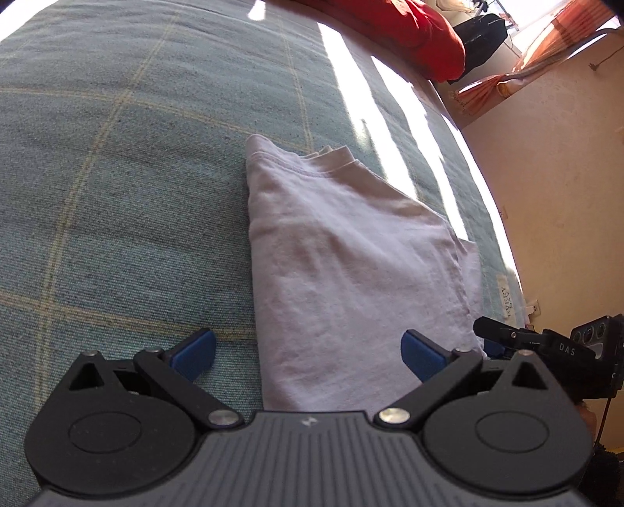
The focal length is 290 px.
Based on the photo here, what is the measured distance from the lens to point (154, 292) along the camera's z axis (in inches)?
5.22

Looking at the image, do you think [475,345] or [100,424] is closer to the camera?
[100,424]

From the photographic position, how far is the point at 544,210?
3.805ft

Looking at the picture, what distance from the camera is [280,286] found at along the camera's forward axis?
15.8cm

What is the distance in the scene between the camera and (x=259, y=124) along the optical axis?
0.217m

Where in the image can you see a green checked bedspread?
[117, 195]

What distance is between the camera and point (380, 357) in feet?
0.592

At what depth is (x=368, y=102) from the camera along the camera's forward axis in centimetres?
36.2

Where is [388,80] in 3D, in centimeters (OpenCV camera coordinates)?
(15.8, -36.3, 48.3)

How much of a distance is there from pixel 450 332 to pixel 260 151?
0.698ft

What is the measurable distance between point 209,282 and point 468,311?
235mm

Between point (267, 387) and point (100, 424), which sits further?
point (267, 387)

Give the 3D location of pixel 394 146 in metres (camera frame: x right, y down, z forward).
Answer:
(0.110, -0.149, 0.341)

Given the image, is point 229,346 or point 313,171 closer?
point 229,346

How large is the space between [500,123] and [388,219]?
1.813m

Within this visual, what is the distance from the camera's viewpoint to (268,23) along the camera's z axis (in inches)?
12.72

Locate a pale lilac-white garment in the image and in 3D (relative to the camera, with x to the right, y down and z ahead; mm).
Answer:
(347, 265), at (26, 2, 193)

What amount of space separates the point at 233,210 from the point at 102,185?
0.084 metres

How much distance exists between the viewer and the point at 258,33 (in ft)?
0.966
